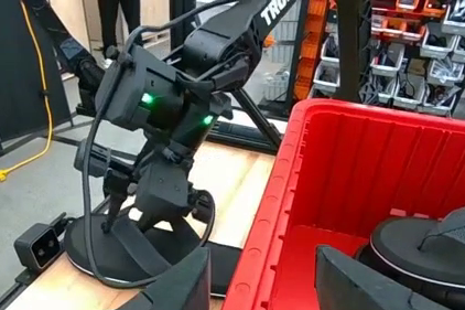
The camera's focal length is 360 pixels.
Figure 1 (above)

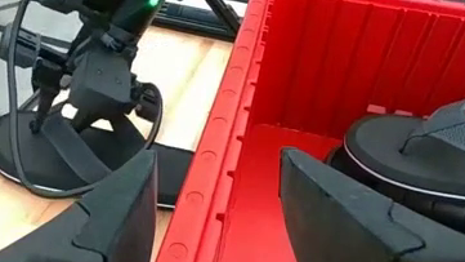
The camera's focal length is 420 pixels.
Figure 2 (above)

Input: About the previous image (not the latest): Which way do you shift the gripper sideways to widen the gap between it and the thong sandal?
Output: left
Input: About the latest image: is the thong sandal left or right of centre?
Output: right
